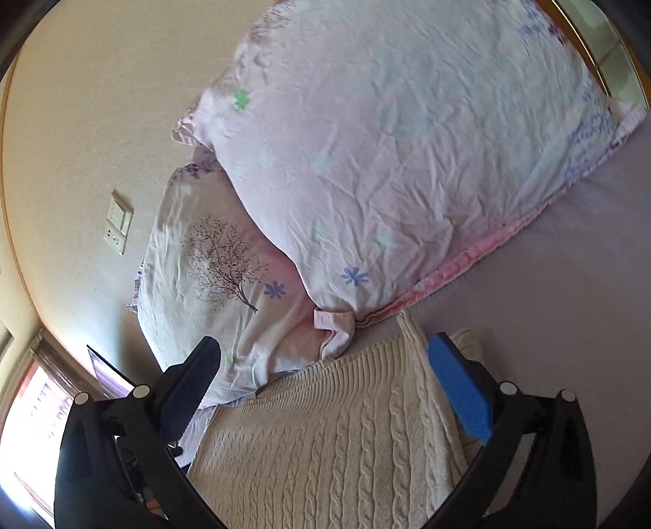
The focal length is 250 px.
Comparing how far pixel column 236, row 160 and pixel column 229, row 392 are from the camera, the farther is pixel column 229, row 392.
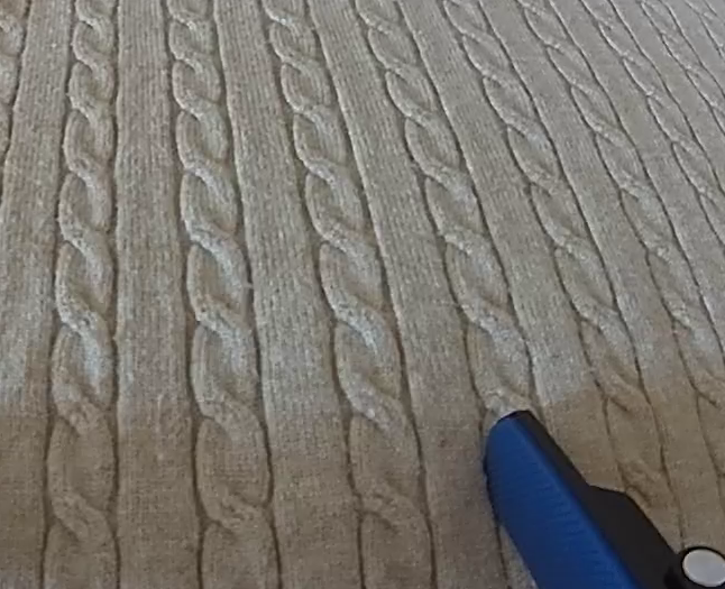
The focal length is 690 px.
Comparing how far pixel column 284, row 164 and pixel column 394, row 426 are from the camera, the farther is pixel column 284, row 164.
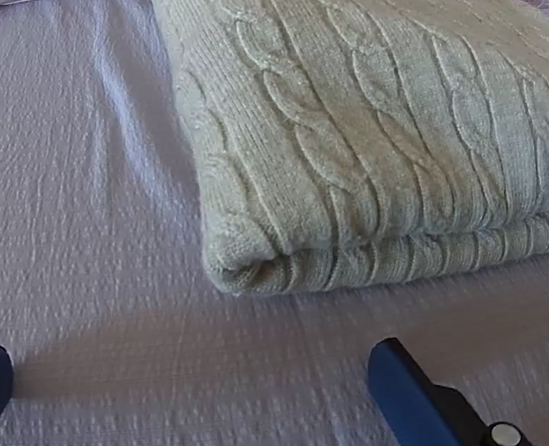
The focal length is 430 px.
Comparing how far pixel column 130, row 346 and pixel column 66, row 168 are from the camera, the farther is pixel column 66, row 168.
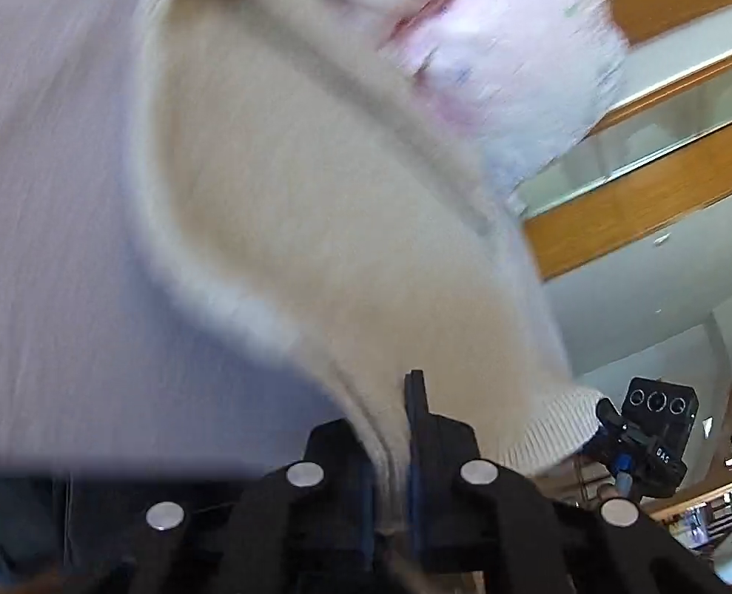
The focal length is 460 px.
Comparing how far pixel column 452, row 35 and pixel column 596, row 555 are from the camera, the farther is pixel column 452, row 35.
